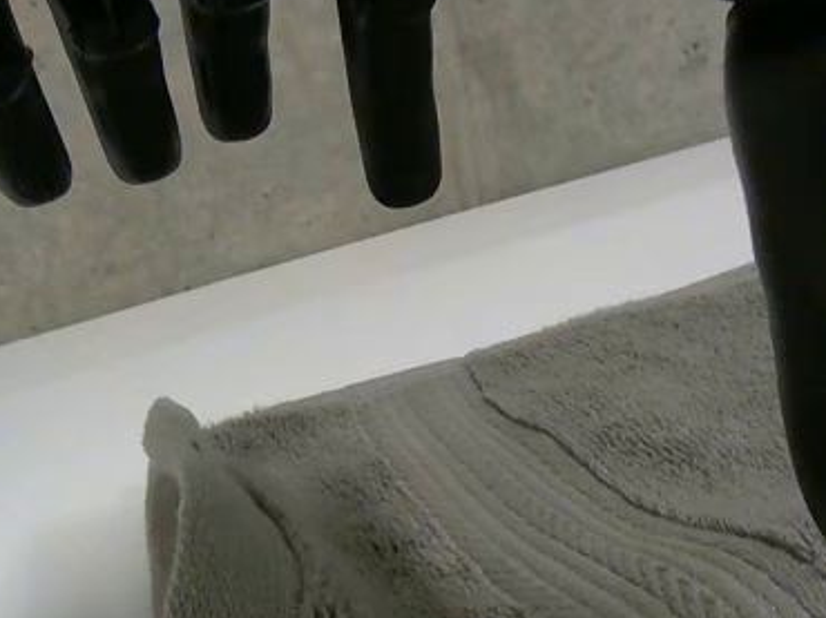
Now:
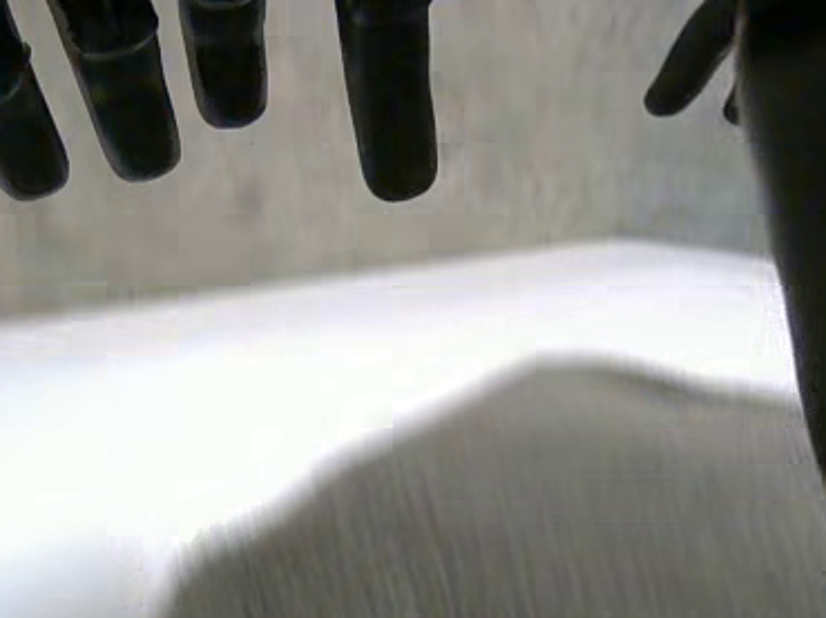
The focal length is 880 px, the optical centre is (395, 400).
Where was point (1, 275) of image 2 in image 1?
[483, 158]
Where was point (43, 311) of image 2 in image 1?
[519, 189]
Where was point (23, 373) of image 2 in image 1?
[560, 228]
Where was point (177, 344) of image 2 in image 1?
[684, 189]
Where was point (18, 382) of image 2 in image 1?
[567, 233]
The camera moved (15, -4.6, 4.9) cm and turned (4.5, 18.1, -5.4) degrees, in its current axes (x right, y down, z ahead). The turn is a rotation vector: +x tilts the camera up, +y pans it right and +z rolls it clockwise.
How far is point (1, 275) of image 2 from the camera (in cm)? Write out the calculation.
In image 1: (483, 158)
Lens distortion: small
Without the rotation = (483, 158) rotated by (-4.5, -18.1, 5.4) degrees = (222, 224)
Disparity in x = 222 − 1 = 221 px
Pixels from centre = 222 − 395 = -173 px
Depth = (focal length × move right − pixels from centre × move ahead) ÷ disparity = (880 × 15 − (-173) × 4.9) ÷ 221 = (13200 − (-847.7)) ÷ 221 = 14047.7 ÷ 221 = 63.6 cm
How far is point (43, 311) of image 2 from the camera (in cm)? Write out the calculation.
In image 1: (519, 189)
Lens distortion: small
Without the rotation = (519, 189) rotated by (-4.5, -18.1, 5.4) degrees = (255, 260)
Disparity in x = 255 − 43 = 212 px
Pixels from centre = 255 − 395 = -140 px
Depth = (focal length × move right − pixels from centre × move ahead) ÷ disparity = (880 × 15 − (-140) × 4.9) ÷ 212 = (13200 − (-686)) ÷ 212 = 13886 ÷ 212 = 65.5 cm
